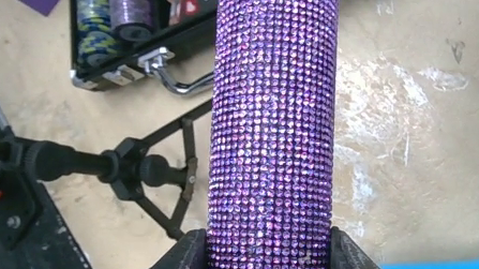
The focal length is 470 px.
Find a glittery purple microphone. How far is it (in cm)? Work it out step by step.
Position in the image: (277, 42)
Edge pixels: (212, 173), (330, 177)
Apparent size = √((330 − 212)² + (177 − 173)²) = 118 px
Physical size ≈ 3.5 cm
Distance = focal length × physical size ÷ apparent size = 470 × 3.5 ÷ 118 = 13.9 cm
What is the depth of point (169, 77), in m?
0.394
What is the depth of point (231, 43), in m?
0.141
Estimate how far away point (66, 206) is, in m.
0.479
